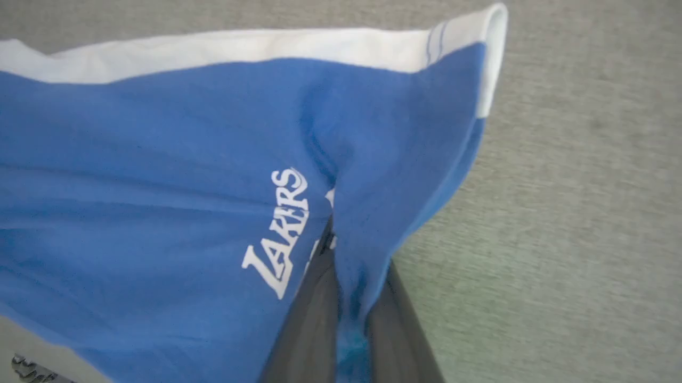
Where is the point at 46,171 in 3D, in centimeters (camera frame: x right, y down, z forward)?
(-12.9, -0.9, 11.0)

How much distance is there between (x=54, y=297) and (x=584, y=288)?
20.9cm

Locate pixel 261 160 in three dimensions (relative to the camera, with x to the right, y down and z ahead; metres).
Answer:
(-0.030, -0.011, 0.100)

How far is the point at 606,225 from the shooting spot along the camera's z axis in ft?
0.277

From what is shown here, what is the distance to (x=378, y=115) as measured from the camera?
0.092m

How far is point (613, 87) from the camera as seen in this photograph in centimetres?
8.3

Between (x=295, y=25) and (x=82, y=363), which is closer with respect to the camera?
(x=295, y=25)

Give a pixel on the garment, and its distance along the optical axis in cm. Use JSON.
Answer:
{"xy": [160, 160], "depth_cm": 10.5}

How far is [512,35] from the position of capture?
0.286 feet

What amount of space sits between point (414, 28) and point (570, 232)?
0.088 metres

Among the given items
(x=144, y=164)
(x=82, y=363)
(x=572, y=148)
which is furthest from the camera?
(x=82, y=363)

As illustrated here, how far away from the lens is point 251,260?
4.07 inches

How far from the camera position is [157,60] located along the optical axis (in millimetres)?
106

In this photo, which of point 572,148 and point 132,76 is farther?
point 132,76

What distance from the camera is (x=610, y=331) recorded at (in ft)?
0.282

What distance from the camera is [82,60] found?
0.368 feet

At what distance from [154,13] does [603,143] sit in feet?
0.587

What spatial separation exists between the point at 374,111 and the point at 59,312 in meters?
0.156
